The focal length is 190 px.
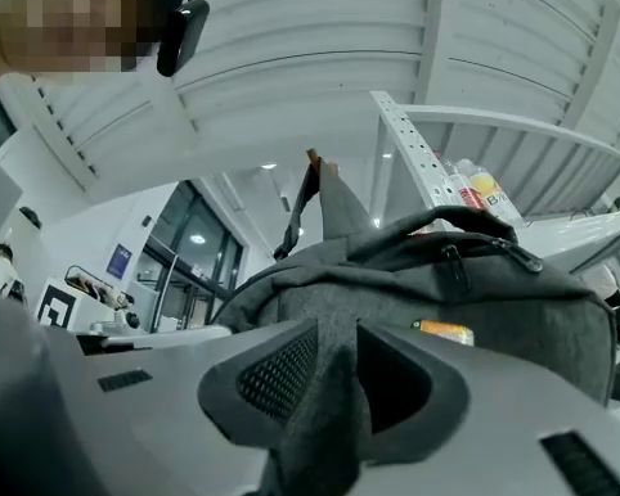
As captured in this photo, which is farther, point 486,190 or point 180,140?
point 180,140

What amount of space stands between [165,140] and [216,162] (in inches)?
22.83

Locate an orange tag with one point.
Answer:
(445, 333)

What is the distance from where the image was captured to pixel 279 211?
4.95 metres

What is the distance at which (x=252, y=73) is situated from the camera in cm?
101.1

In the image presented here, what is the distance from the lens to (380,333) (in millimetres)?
89

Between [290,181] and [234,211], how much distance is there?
1.89 m

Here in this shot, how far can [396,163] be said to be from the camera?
0.52 m

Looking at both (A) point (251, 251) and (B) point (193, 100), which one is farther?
(A) point (251, 251)

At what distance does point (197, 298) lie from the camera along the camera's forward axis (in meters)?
4.16

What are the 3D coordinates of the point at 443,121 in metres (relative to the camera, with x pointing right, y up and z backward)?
(0.336, 0.320, -0.360)

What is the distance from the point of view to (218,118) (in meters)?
1.29

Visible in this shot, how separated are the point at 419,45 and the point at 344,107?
71.0 cm

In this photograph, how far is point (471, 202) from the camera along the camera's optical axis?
0.21 meters

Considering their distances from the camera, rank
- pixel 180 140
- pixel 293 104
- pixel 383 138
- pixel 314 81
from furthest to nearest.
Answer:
1. pixel 180 140
2. pixel 293 104
3. pixel 314 81
4. pixel 383 138

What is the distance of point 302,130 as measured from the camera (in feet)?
4.03

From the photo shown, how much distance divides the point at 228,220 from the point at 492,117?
557.3 cm

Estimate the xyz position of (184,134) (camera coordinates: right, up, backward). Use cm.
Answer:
(-109.0, 90.5, -135.3)
